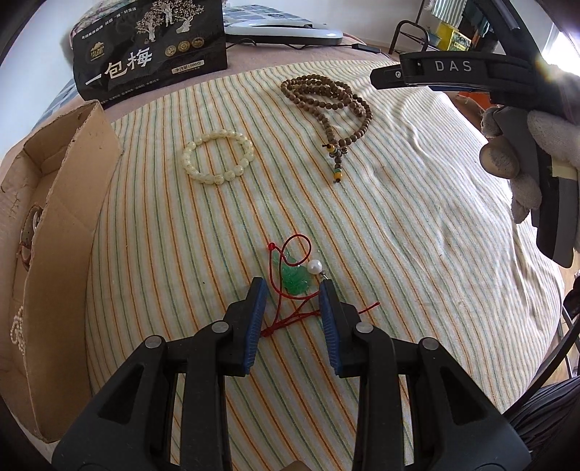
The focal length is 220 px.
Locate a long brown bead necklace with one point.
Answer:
(363, 109)

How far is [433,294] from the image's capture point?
126mm

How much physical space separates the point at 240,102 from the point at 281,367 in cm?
22.9

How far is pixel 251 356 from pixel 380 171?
16.4 cm

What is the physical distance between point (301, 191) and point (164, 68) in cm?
27.1

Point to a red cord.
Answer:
(279, 319)

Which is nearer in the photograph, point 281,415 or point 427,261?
point 281,415

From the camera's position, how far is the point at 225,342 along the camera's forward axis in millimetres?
70

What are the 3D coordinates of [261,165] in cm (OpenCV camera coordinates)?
(-2.1, -4.7, 16.0)

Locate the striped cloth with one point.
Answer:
(399, 236)

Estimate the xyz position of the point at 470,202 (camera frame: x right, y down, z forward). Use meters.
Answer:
(0.179, -0.026, 0.168)

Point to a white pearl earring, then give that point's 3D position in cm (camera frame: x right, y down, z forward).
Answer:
(314, 267), at (1.4, 2.3, 12.8)

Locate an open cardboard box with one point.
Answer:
(54, 217)

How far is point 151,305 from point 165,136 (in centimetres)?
15.0

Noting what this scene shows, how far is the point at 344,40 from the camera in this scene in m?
0.37

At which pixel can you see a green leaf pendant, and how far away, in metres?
(294, 278), 0.126 metres

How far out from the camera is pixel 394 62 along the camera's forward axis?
0.31m

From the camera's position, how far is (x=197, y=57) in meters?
0.22

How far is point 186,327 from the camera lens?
0.350 ft

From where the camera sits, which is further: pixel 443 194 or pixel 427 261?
pixel 443 194

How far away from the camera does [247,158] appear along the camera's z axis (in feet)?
0.52

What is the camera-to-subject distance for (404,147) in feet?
0.62
